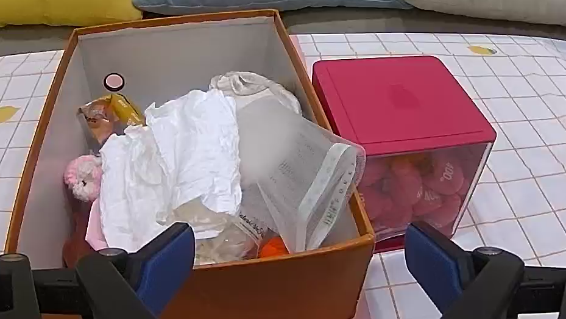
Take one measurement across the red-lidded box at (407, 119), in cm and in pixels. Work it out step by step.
Physical size ≈ 16.2 cm
Opposite edges: (384, 57), (452, 234)
Size in the image = √((452 − 384)² + (234 − 57)²) = 190 px
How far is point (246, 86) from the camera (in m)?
0.42
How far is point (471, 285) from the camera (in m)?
0.08
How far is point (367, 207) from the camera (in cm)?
32.7
